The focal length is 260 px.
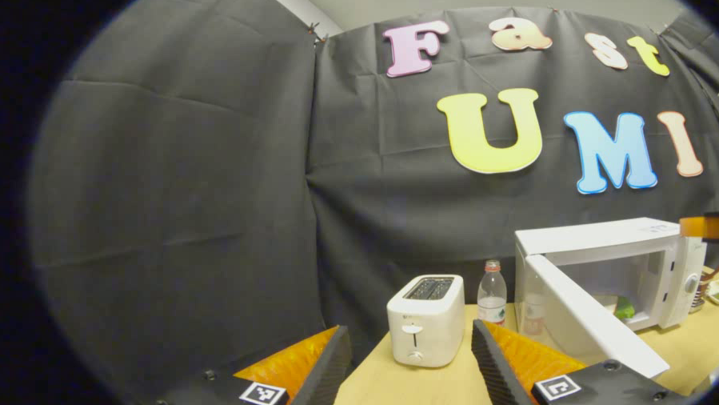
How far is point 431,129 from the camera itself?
791mm

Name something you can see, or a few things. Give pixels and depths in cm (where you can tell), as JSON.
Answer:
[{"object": "red cap", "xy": [493, 266], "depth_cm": 47.0}, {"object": "white two-slot toaster", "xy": [425, 318], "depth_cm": 40.6}, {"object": "white box-shaped microwave oven", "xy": [614, 271]}]

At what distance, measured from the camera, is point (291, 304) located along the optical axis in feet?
2.432

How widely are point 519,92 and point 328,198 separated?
79.8 cm

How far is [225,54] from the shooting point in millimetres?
639

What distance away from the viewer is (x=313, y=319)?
2.605 ft

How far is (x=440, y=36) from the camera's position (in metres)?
0.852

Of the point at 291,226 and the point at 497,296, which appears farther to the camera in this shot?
the point at 291,226

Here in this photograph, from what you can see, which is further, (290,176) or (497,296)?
(290,176)

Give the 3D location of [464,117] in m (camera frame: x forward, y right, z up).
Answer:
(0.751, 0.334, 0.326)

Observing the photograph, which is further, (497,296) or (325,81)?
(325,81)

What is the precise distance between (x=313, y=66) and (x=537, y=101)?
951mm

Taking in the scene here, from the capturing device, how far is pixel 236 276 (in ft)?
2.029

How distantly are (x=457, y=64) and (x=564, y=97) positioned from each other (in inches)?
16.70

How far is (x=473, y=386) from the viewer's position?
0.323 metres

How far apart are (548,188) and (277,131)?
91.1 cm

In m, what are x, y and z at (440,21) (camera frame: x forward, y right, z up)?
(0.865, 0.317, 0.971)

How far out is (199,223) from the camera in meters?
0.564
